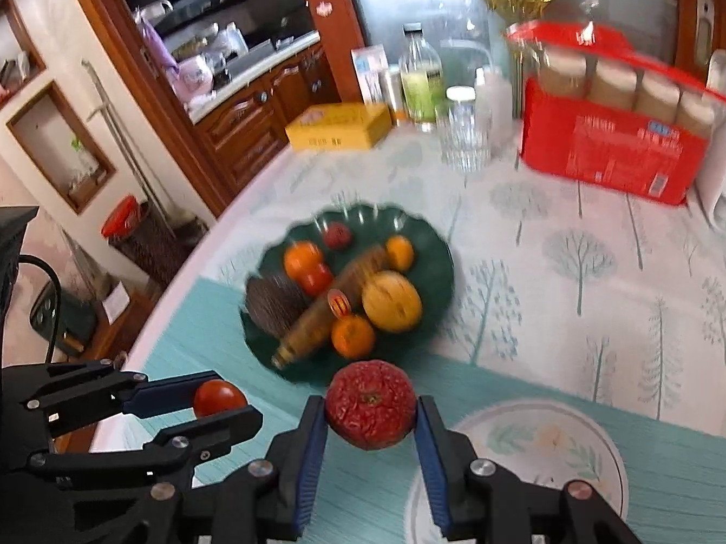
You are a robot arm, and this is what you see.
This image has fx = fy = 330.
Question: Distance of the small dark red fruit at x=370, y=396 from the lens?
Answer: About 10.8 centimetres.

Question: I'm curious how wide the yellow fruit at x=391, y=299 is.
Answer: About 5.9 centimetres.

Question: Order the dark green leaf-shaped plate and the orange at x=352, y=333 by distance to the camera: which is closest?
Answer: The orange.

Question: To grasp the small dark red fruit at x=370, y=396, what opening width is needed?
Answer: About 3.1 centimetres.

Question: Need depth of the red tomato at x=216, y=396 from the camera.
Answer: About 14.8 centimetres.

